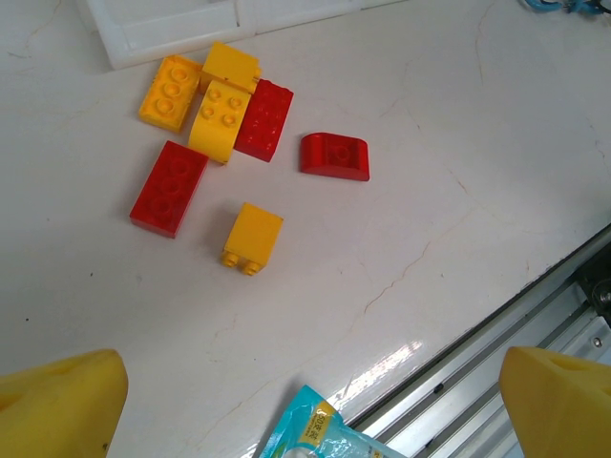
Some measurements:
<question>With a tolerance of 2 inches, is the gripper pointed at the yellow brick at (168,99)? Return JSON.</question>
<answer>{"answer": false}</answer>
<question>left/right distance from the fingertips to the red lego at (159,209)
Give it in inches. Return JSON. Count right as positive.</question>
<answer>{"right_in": -4.0}</answer>
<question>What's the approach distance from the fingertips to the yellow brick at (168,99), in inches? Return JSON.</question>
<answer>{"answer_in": 9.2}</answer>
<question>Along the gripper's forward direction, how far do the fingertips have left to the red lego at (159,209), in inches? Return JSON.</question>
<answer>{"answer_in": 6.6}</answer>
